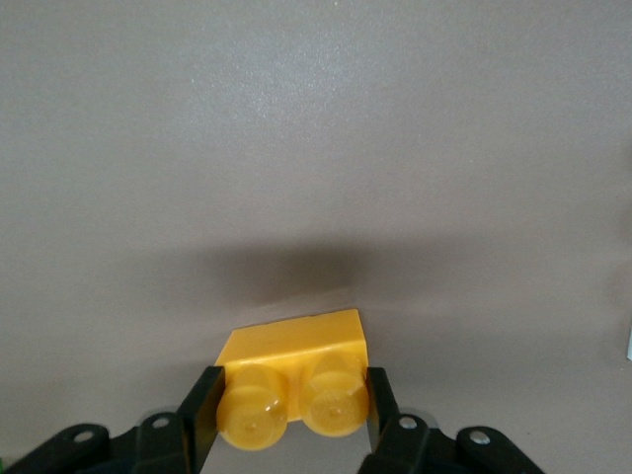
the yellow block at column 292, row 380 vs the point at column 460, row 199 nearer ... The yellow block at column 292, row 380.
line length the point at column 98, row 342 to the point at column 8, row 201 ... 77 millimetres.
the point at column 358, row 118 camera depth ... 172 millimetres.
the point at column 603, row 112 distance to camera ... 174 millimetres.
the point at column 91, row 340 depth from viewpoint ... 186 millimetres.
